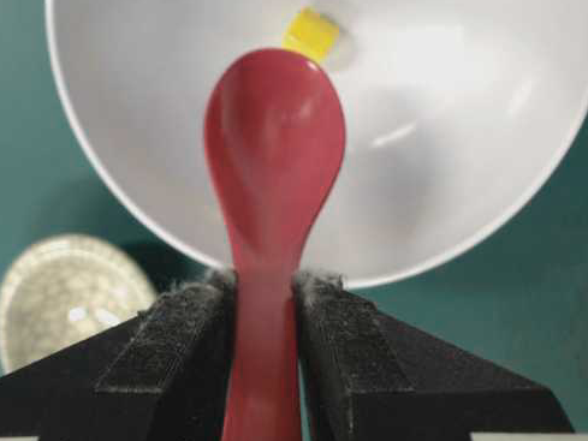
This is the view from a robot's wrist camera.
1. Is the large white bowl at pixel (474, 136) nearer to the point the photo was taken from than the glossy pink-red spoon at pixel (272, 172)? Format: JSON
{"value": false}
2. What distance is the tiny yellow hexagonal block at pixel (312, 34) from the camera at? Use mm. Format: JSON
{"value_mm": 256}
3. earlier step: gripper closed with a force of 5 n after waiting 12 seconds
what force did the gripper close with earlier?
5 n
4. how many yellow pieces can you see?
just one
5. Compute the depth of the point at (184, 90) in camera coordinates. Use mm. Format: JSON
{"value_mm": 258}
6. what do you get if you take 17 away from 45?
45 minus 17 is 28.
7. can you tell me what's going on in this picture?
a black gripper is holding a shiny red spoon over a white bowl with a small yellow piece in it, with a smaller pale patterned dish off to the side on a dark green surface.
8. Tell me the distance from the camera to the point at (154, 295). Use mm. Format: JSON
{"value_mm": 280}
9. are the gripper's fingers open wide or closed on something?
closed on something
